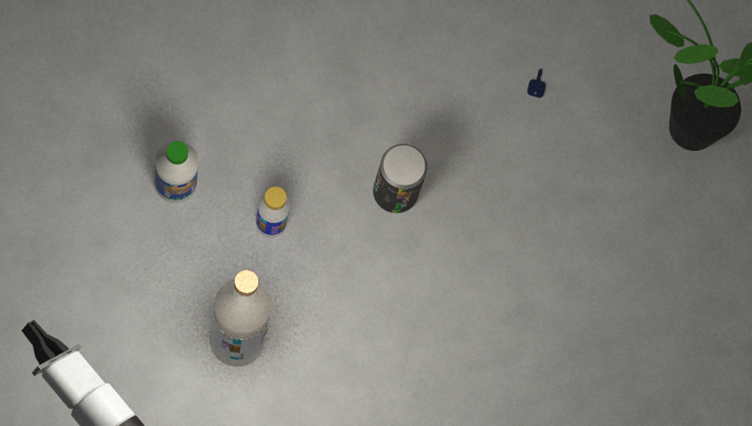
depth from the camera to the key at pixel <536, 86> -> The depth is 373 cm.
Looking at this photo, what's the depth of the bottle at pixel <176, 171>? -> Approximately 353 cm.
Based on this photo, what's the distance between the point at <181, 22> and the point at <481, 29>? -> I'd say 44 cm.
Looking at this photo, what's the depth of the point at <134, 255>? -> That's 360 cm.
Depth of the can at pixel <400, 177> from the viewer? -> The depth is 355 cm.
